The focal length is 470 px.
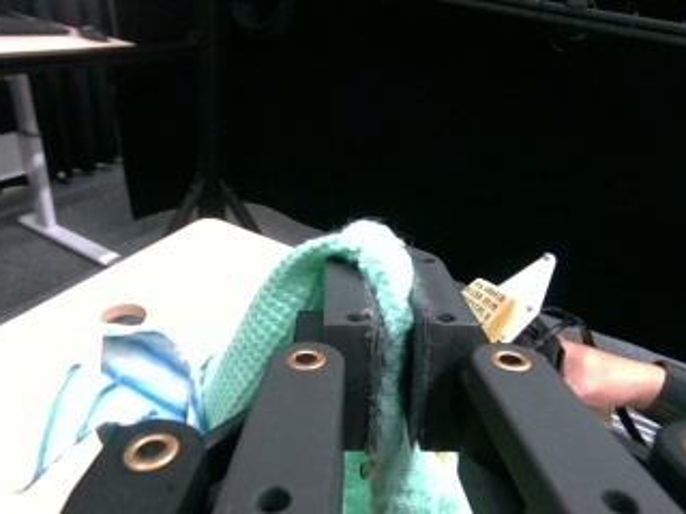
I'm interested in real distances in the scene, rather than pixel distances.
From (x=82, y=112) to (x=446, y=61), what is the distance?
171.5 centimetres

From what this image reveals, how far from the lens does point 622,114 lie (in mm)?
1059

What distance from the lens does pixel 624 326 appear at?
48.54 inches

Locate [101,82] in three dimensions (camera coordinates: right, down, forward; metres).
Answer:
(-1.120, -0.812, 2.138)

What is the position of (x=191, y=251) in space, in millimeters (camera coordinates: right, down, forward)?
(-209, -7, 641)

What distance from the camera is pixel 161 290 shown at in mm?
562

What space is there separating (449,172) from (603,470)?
131.4 cm

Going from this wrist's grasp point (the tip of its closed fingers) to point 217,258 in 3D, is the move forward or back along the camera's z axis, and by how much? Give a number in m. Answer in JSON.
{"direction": "forward", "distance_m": 0.523}

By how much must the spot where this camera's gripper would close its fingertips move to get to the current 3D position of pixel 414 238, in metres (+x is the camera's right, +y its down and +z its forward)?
(0.213, -0.064, 1.333)

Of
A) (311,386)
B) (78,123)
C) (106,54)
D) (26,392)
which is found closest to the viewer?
(311,386)

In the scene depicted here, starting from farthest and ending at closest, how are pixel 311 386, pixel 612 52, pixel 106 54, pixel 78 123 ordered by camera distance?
pixel 78 123, pixel 106 54, pixel 612 52, pixel 311 386

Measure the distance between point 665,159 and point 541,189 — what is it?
271mm

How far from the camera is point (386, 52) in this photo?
1.268 metres

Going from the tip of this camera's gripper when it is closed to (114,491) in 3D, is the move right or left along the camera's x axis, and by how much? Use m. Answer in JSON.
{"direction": "left", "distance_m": 0.033}

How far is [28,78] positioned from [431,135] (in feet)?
5.463

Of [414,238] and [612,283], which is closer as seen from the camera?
[612,283]

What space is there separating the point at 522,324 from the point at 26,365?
459 mm

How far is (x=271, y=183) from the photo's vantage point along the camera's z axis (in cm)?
165.4

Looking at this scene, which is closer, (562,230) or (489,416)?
(489,416)

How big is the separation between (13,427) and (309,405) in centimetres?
43.7

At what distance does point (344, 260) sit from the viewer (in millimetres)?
102

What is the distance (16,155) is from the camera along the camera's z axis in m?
1.620

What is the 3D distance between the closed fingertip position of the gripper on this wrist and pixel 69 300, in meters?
0.520

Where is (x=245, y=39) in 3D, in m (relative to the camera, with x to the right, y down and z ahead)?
(-0.312, -0.695, 1.478)

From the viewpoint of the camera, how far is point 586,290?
4.092ft

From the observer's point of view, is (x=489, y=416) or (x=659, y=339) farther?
(x=659, y=339)

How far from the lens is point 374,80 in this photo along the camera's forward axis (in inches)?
51.90
